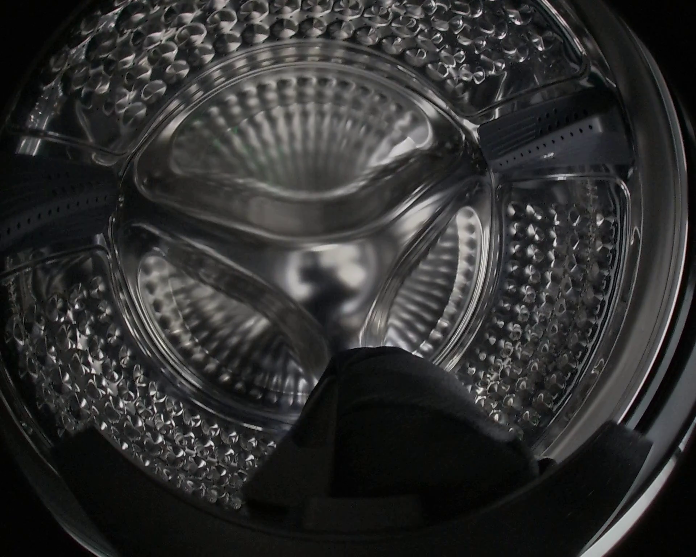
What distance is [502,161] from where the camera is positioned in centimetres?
14.4

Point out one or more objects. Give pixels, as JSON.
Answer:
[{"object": "drum", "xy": [290, 145]}]
